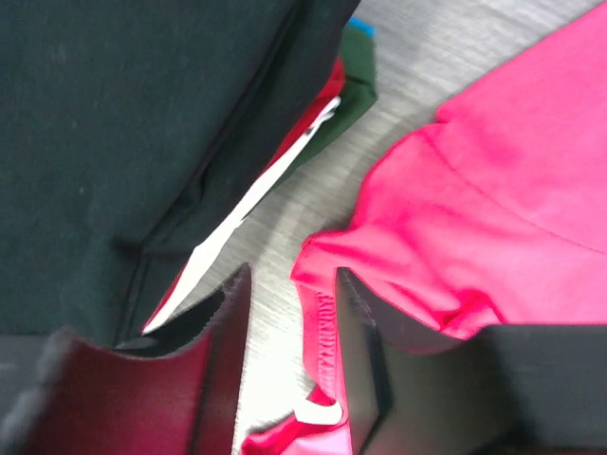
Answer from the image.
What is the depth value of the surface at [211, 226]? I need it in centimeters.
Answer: Looks like 15.2cm.
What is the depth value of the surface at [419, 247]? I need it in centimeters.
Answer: Looks like 20.4cm.
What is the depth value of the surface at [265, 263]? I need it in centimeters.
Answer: Looks like 23.6cm.
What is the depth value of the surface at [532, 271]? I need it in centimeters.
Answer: Looks like 19.7cm.
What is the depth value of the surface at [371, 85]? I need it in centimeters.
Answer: Looks like 16.9cm.
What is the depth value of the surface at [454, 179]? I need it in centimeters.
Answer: Looks like 19.9cm.
